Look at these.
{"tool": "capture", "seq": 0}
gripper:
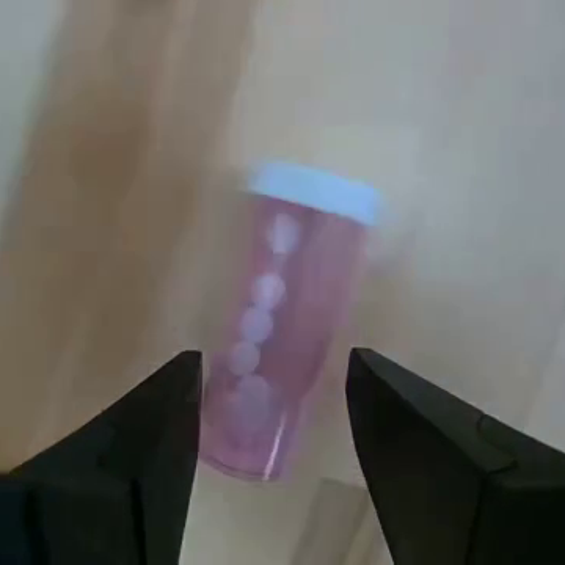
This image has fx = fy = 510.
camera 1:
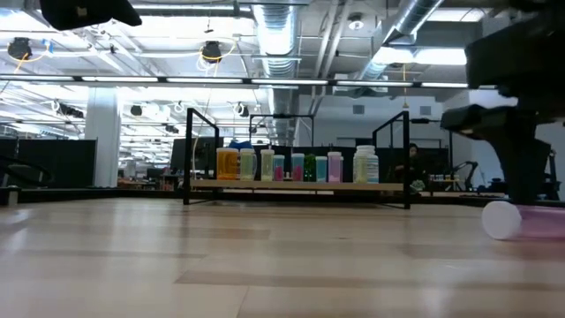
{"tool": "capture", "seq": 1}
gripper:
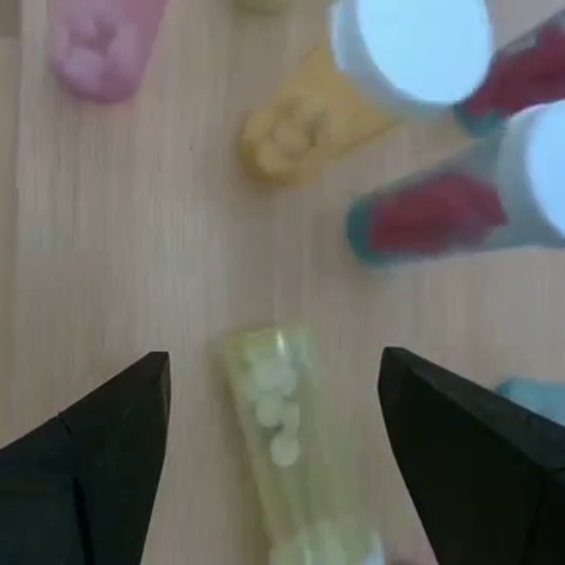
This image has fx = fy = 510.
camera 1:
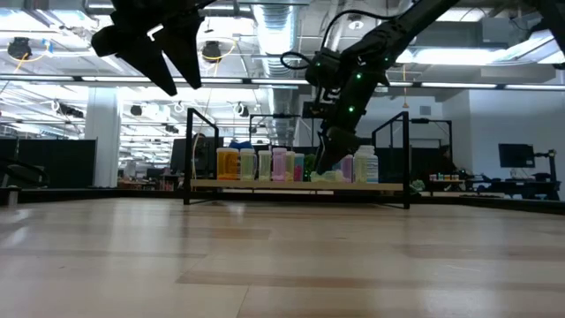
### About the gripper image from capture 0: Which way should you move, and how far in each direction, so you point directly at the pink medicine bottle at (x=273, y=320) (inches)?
left by 0.0 inches / up by 0.3 inches

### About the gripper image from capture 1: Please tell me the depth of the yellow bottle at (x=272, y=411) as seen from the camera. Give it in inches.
5.3 inches

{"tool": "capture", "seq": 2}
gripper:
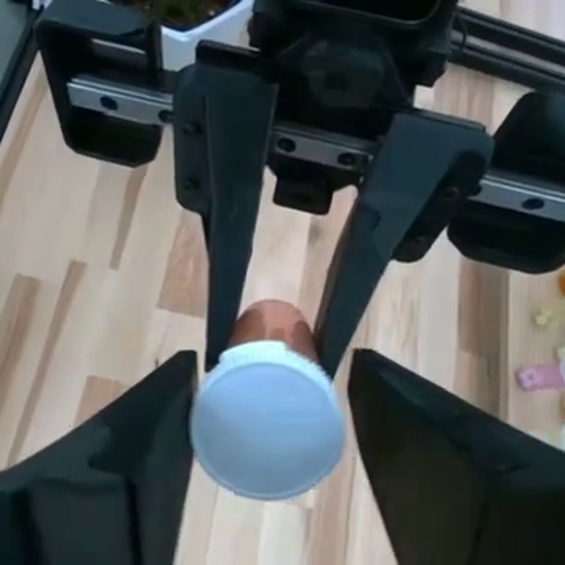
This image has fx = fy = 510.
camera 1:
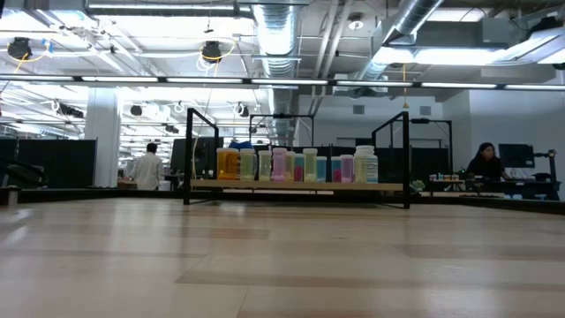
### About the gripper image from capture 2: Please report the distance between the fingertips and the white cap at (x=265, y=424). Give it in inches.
0.8 inches

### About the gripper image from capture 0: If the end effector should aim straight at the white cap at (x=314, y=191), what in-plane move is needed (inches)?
right by 0.3 inches / up by 1.4 inches

